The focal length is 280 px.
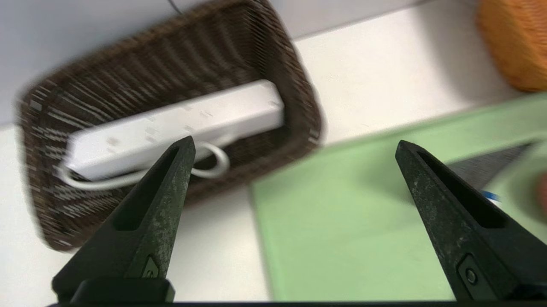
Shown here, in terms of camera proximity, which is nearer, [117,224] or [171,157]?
[117,224]

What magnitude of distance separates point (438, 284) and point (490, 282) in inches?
10.61

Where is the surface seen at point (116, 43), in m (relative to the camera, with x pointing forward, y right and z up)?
(0.299, -0.172, 0.123)

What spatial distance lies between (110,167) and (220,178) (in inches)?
5.67

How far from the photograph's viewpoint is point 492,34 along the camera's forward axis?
322 millimetres

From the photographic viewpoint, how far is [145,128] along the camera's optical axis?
0.31 m

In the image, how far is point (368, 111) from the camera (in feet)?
1.14

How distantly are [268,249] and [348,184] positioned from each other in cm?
12.2

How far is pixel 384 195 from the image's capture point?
31.8cm

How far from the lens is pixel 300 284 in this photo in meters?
0.31

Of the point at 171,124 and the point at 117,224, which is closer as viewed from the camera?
the point at 117,224

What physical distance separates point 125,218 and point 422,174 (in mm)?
101

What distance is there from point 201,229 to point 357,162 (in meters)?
0.21

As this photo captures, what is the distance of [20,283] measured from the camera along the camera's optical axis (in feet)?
1.22

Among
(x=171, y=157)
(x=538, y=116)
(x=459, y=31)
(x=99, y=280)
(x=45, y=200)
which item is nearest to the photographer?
(x=99, y=280)

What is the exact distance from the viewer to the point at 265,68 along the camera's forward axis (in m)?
0.34

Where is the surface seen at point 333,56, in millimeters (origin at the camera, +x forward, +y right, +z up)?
(377, 83, 136)

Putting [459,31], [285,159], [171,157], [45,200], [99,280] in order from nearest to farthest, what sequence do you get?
1. [99,280]
2. [171,157]
3. [285,159]
4. [45,200]
5. [459,31]

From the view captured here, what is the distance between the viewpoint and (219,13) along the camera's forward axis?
295 millimetres

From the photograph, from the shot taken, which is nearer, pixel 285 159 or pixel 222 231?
pixel 285 159

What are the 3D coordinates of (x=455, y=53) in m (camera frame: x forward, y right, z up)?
(0.347, 0.232, 0.130)

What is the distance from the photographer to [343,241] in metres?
0.31

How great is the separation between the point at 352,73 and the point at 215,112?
0.19 metres
